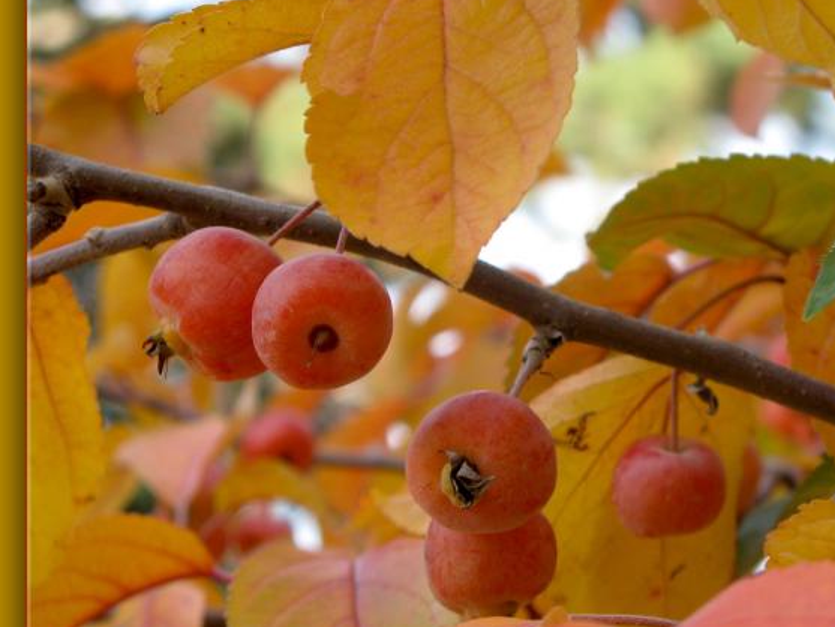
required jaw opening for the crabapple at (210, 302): 2.1 centimeters
